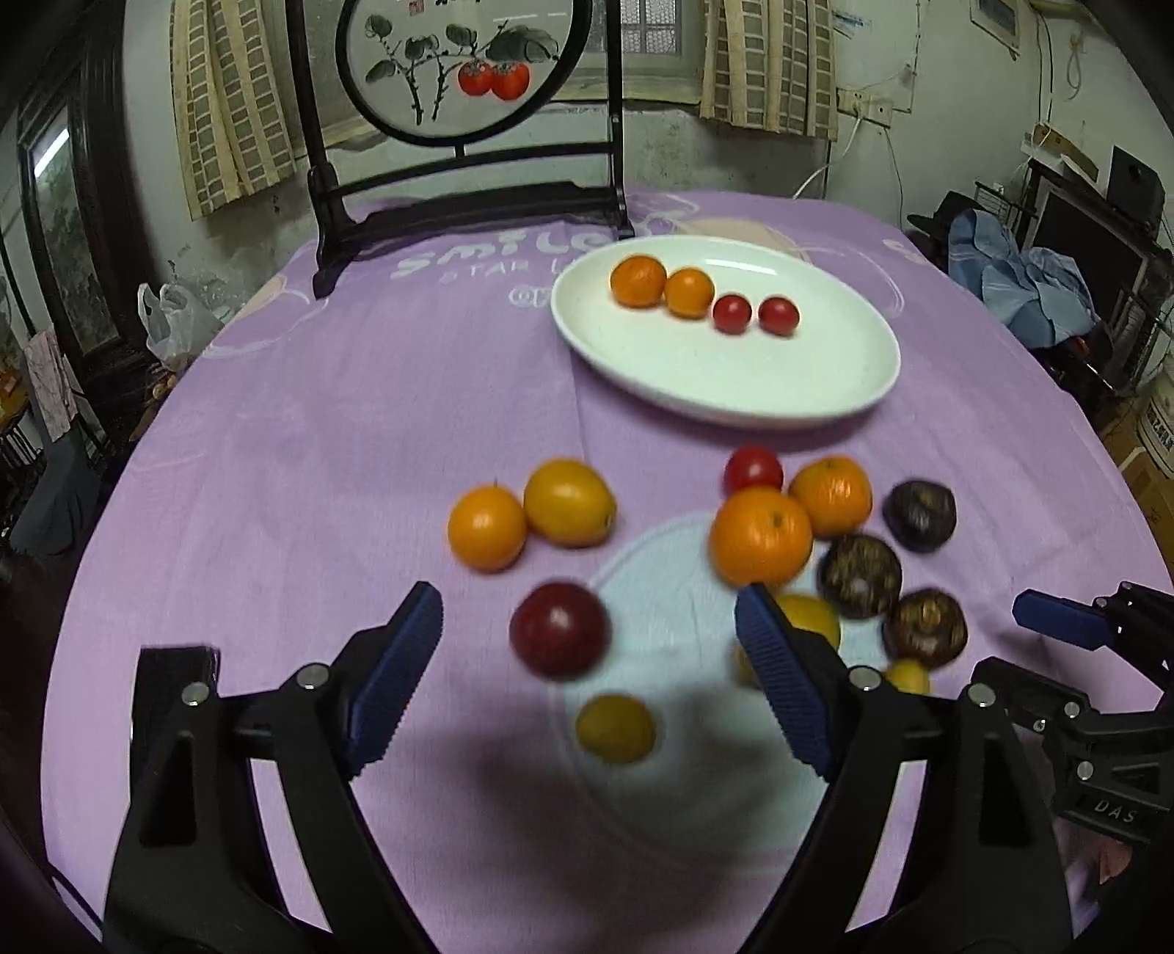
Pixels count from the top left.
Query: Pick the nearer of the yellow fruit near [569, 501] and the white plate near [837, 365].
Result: The yellow fruit is in front.
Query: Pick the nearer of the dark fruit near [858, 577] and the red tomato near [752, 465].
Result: The dark fruit is in front.
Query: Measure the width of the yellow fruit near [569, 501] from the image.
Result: I'd put it at 4.2 cm.
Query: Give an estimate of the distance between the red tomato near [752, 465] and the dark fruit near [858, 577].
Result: Around 7.3 cm, point to point.
